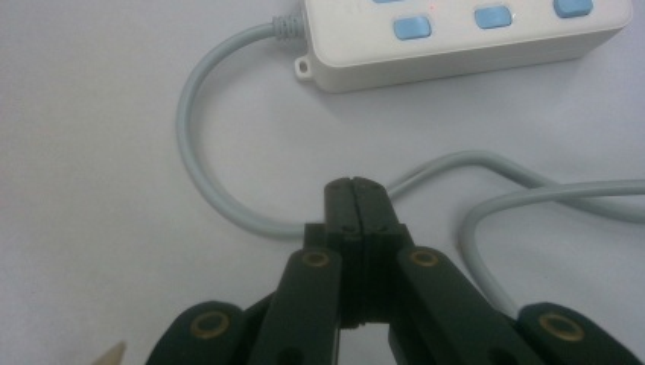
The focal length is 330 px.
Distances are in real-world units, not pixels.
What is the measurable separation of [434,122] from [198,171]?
0.426 feet

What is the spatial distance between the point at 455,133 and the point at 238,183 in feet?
0.401

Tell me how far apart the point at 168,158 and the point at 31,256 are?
82 millimetres

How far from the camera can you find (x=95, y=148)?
176mm

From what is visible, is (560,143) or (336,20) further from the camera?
(560,143)

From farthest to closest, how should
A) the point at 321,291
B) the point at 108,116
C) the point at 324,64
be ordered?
the point at 108,116, the point at 324,64, the point at 321,291

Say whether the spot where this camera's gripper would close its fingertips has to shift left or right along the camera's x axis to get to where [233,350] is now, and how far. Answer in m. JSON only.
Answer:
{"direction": "left", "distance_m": 0.023}

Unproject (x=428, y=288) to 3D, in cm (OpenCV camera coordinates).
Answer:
(2.0, 2.0, 6.3)

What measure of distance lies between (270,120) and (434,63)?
9.1 cm

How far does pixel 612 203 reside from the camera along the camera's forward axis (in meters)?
0.174

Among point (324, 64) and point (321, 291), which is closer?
point (321, 291)

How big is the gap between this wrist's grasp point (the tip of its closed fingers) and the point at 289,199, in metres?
0.067

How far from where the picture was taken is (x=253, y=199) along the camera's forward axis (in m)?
0.174

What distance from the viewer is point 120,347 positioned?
15.8cm

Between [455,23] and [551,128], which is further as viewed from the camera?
[551,128]

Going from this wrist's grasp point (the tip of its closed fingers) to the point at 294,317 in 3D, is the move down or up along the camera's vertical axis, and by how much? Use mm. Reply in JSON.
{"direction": "down", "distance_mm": 16}

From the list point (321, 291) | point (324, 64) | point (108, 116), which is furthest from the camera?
point (108, 116)

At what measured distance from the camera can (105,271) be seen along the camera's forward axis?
0.542 ft

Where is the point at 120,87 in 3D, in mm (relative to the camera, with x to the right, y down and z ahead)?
(-112, -53, 183)

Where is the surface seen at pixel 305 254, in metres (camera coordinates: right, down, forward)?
(-0.004, 0.016, 0.075)

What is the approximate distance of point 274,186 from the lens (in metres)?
0.175

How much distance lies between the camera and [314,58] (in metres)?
0.163

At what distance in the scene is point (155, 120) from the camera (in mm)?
180

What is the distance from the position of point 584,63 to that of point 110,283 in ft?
0.950

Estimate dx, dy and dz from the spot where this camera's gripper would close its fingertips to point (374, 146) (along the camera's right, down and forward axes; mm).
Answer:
(20, -26, 69)

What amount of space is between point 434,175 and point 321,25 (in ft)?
0.317

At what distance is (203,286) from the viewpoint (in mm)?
165
